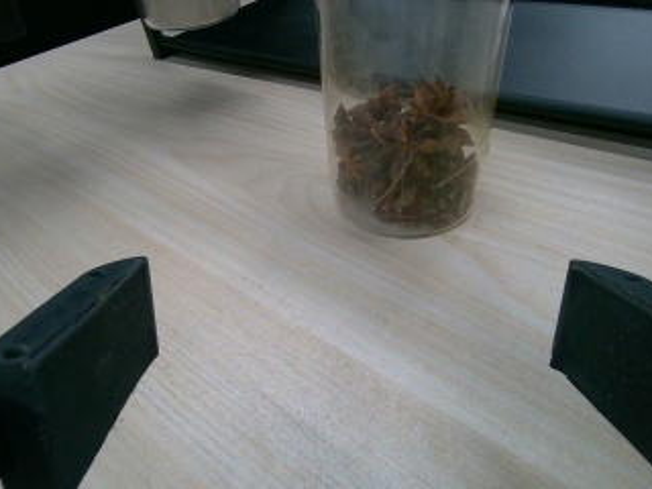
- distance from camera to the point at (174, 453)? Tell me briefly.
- The estimated depth of the point at (174, 453) from the camera is 12.5 centimeters.
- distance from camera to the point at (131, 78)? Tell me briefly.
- The estimated depth of the point at (131, 78) from the camera is 34.3 centimeters.
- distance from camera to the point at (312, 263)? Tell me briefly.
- The estimated depth of the point at (312, 263) from the camera is 17.7 centimeters.
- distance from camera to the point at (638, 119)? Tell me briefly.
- The estimated depth of the point at (638, 119) from the camera is 21.0 centimeters.
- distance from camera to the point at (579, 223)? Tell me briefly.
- The estimated depth of the point at (579, 223) from the camera is 18.3 centimeters.
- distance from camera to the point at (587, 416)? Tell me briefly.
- The estimated depth of the point at (587, 416) from the camera is 12.5 centimeters.
